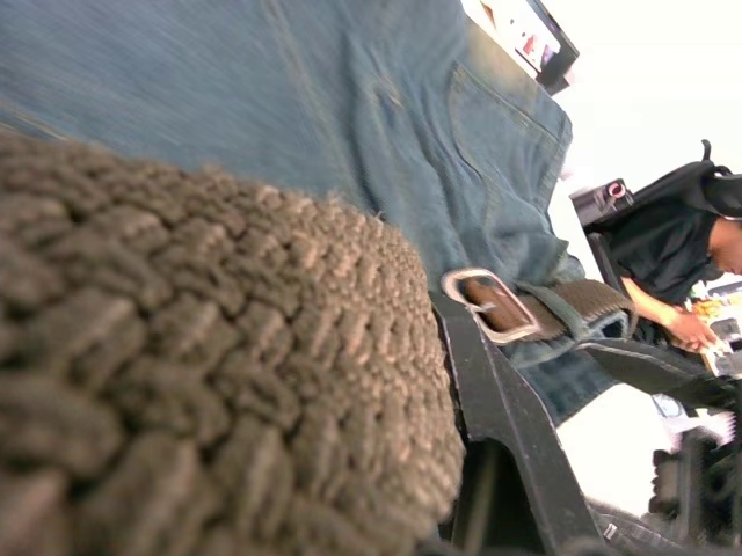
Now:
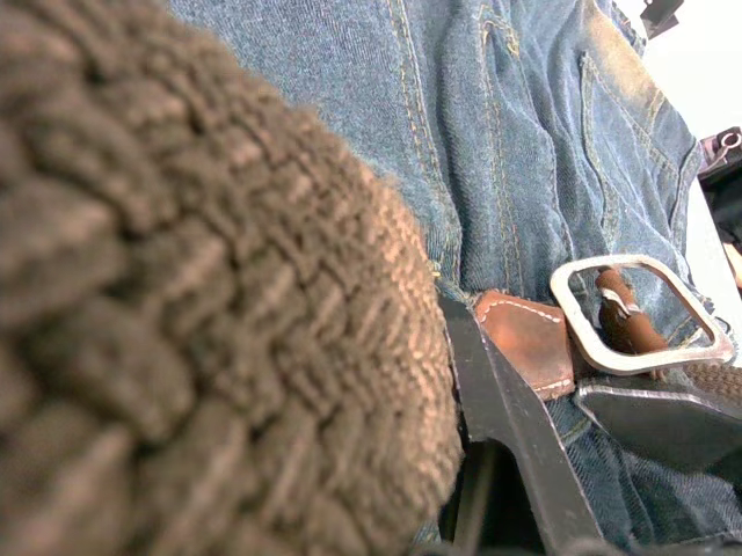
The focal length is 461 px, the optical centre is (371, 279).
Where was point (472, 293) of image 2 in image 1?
hidden
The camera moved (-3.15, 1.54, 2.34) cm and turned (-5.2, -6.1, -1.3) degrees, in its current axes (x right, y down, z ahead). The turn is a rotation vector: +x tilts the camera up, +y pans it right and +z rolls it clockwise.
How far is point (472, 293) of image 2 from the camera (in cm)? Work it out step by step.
In image 1: hidden, so can't triangulate
Depth ≈ 13.8 cm
